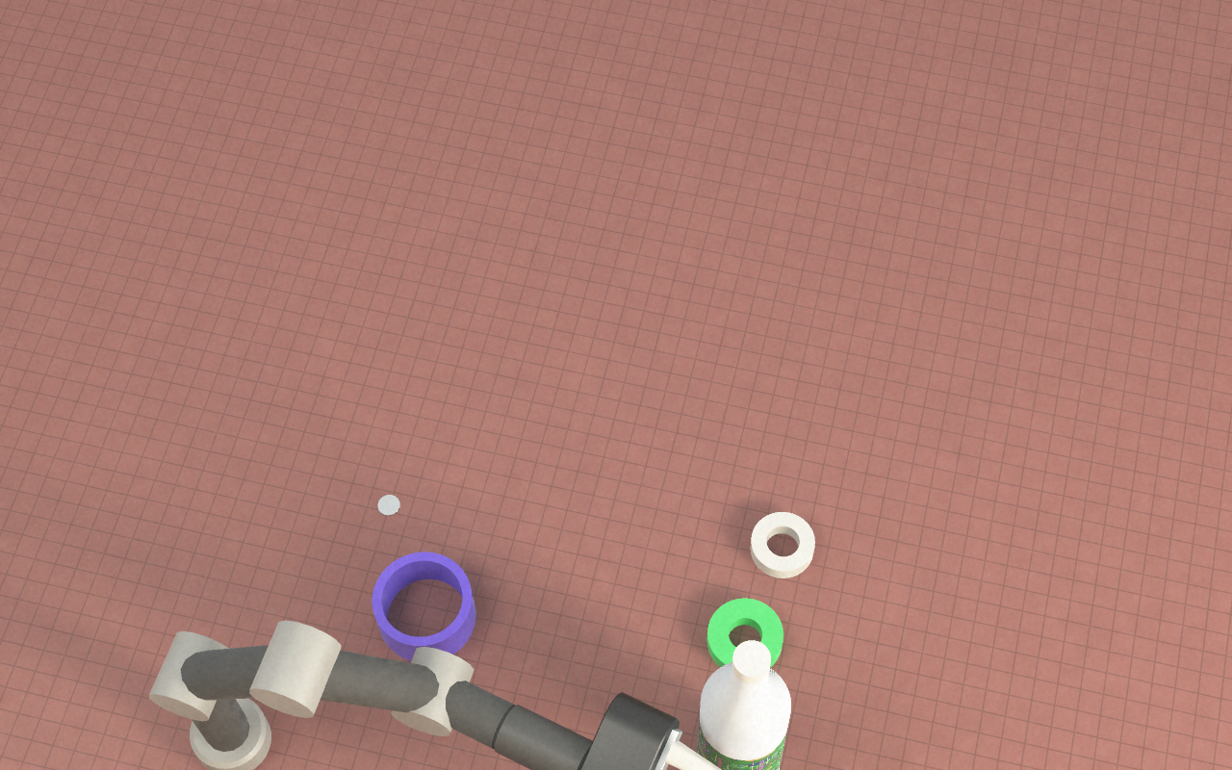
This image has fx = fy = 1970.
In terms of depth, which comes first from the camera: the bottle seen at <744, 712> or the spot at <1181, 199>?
The bottle seen at <744, 712>.

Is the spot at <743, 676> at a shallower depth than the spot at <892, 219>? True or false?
True.

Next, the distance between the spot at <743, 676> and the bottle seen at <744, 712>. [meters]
0.07 m.

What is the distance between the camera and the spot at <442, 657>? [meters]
1.66 m.

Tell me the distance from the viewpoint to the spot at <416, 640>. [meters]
1.83 m.

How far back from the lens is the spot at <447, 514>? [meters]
1.94 m.

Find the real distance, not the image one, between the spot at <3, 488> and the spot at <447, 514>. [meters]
0.44 m.

